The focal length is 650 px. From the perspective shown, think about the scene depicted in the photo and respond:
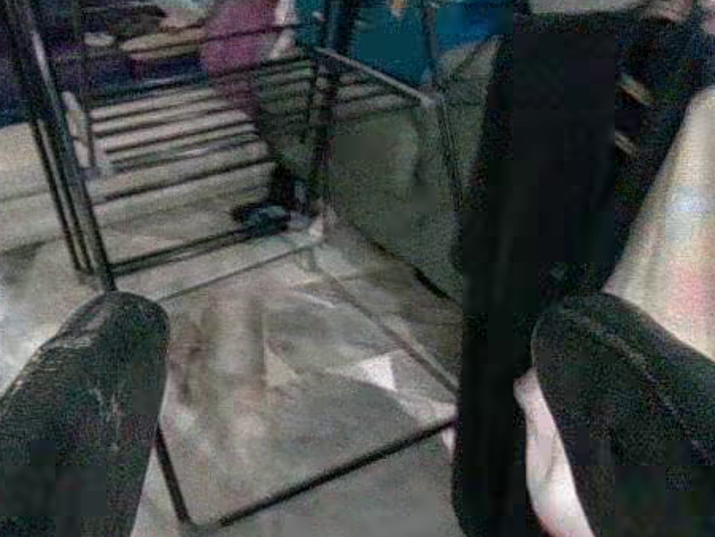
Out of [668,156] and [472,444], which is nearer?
[668,156]

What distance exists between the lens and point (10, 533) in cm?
5.4

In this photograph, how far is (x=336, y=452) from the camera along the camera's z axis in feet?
3.139

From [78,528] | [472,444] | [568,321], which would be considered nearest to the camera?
[78,528]

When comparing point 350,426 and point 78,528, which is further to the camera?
point 350,426

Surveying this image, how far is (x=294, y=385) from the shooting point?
1.066 m

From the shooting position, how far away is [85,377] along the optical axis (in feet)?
0.230

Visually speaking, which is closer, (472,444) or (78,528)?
(78,528)

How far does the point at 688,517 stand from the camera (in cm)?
6.6

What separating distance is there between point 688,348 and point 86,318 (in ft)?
0.249

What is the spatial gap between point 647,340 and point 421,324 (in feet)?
3.676

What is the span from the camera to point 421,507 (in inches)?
34.86

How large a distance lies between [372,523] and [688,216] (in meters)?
0.635

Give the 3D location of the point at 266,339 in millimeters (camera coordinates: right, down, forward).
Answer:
(-169, 130, 1158)

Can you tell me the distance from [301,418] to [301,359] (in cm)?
13.3

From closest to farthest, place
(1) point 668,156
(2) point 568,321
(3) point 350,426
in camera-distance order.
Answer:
1. (2) point 568,321
2. (1) point 668,156
3. (3) point 350,426

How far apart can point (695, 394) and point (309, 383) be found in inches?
40.27

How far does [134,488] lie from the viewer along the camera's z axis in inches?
3.33

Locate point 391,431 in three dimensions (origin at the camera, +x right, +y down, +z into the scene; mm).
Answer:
(51, 253, 985)

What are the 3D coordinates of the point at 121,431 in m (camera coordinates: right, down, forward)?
(-0.029, 0.020, 0.076)

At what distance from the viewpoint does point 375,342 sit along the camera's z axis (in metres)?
1.149

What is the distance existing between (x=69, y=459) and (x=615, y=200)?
1.326 ft

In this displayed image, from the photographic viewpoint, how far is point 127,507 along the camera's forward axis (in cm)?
8.1
